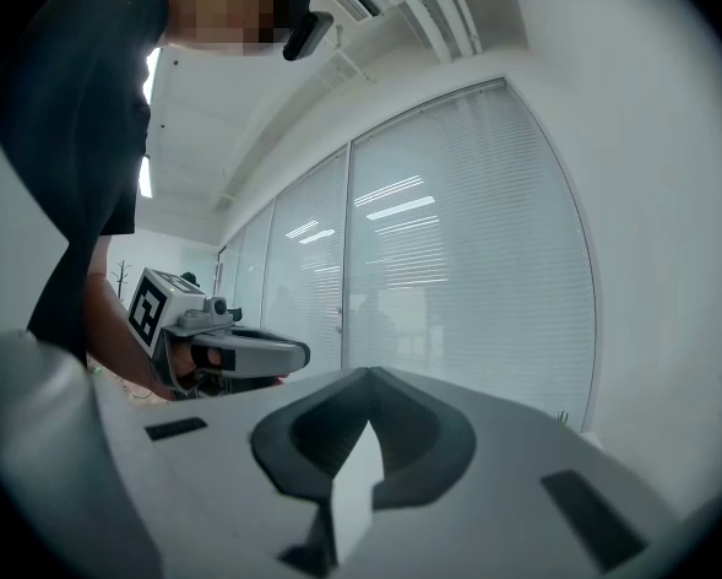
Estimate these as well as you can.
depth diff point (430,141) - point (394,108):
-152mm
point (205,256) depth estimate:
3265mm
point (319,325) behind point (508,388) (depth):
565mm
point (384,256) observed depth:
868mm
